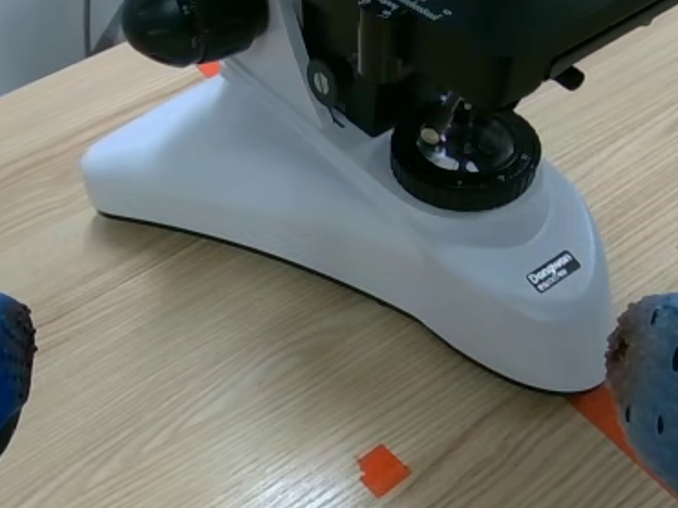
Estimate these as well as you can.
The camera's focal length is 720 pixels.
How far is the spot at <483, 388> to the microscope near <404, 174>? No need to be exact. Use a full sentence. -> The segment joining the spot at <483, 388> and the microscope near <404, 174> has a length of 107 millimeters.
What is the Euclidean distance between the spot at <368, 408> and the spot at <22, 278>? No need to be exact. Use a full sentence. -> The estimated distance from the spot at <22, 278> to the spot at <368, 408> is 210 millimeters.
